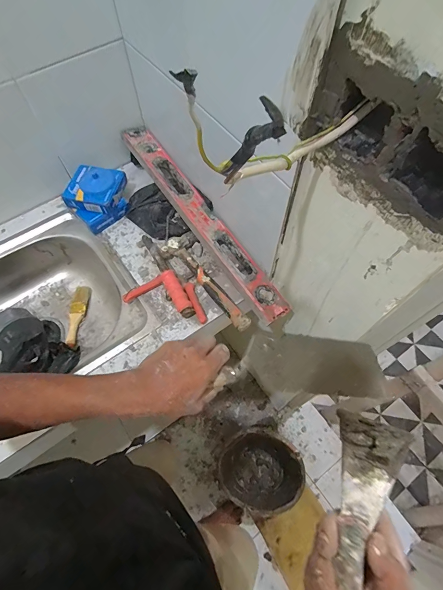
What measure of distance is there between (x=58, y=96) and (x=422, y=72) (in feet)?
2.28

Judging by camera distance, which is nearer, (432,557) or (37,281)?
(37,281)

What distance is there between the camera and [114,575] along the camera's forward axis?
267 mm

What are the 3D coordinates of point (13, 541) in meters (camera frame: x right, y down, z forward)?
(-0.130, 0.155, 0.201)

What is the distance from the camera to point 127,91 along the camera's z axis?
750 millimetres

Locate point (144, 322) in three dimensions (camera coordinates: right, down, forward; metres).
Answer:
(-0.156, 0.055, 0.654)

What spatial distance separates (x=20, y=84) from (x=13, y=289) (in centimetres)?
44.3

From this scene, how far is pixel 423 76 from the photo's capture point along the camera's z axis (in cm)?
25.7

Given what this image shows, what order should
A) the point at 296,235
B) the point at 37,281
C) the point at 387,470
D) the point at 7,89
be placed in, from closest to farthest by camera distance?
the point at 387,470, the point at 296,235, the point at 7,89, the point at 37,281

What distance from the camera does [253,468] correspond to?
49.24 inches

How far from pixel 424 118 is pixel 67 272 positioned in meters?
0.80

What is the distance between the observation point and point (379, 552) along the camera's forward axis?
10.73 inches

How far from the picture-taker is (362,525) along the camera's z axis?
29.1cm

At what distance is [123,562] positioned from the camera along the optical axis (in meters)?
0.28

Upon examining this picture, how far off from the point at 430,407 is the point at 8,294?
5.349 feet

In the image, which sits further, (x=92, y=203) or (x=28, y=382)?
(x=92, y=203)

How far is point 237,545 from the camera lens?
68.7 cm

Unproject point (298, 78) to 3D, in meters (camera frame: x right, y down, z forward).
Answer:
(0.081, -0.229, 0.339)

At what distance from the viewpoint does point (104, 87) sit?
2.349 ft

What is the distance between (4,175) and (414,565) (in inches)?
68.13

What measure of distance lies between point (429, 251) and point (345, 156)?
0.14 m

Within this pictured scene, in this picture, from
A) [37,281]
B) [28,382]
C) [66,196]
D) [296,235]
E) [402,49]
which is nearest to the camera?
[402,49]

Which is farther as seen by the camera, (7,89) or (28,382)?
(7,89)
